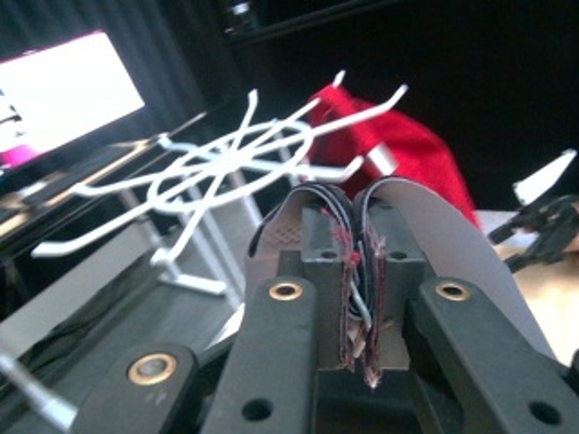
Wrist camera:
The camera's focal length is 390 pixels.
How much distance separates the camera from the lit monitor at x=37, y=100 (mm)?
1498 millimetres
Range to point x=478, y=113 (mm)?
1242 millimetres
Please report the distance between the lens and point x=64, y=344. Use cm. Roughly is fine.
195 centimetres
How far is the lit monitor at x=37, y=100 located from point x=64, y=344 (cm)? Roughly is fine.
115 centimetres
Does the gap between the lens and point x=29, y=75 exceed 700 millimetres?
yep
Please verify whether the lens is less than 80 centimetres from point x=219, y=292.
nope
